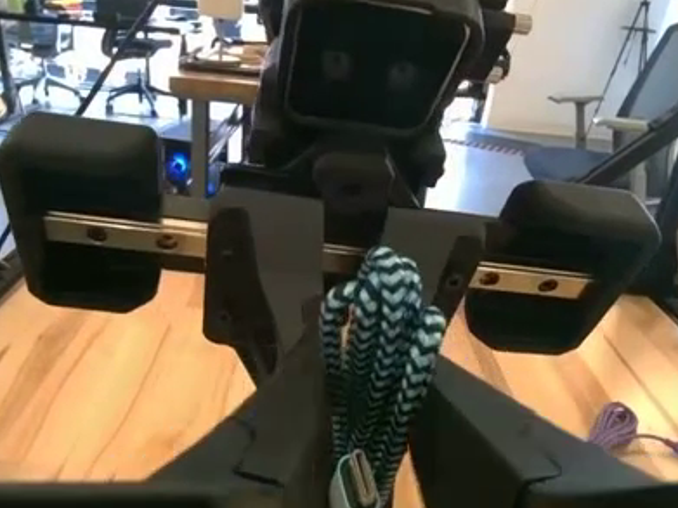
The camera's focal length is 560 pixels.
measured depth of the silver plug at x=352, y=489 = 0.094 meters
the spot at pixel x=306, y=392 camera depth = 0.082 meters
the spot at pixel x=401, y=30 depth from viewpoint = 0.149 meters
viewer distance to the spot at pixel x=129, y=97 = 4.322 meters
